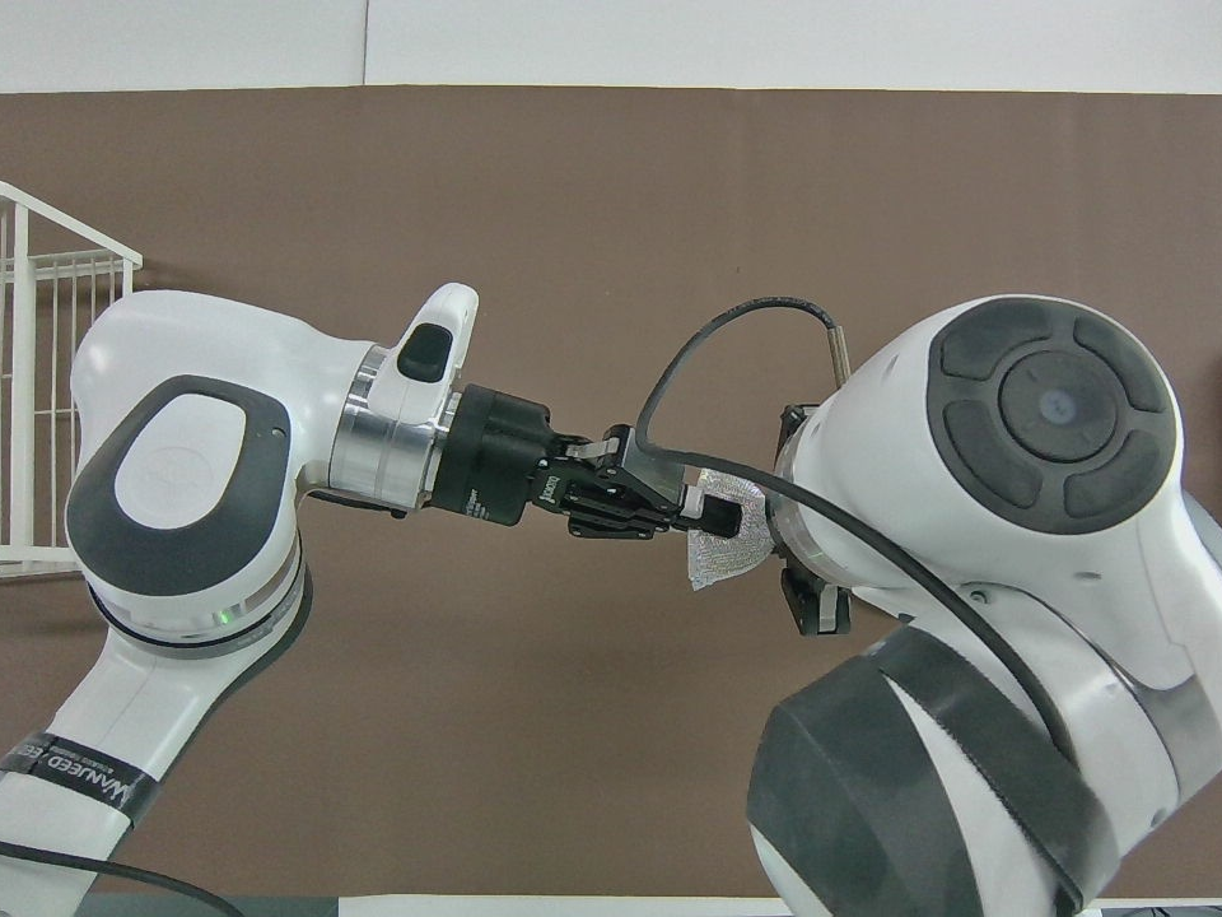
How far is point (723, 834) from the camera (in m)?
0.82
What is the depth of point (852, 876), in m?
0.24
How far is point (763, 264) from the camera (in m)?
0.88
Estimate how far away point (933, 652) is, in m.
0.27
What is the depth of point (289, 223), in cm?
88.2
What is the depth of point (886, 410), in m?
0.25
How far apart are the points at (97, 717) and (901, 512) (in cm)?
43.4
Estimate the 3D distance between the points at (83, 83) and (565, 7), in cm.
51.1
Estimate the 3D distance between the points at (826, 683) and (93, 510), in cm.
33.0
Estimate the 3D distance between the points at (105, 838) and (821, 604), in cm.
37.1
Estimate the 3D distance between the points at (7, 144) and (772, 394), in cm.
83.4
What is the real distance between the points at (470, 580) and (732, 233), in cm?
43.1
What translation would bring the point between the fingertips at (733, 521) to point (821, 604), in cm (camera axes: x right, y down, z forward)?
4.8, 4.1, -6.6
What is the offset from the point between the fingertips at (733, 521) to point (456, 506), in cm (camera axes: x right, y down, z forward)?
-15.7, -1.2, -5.2
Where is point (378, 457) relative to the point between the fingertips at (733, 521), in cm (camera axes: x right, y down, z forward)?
-18.8, -4.0, -8.3
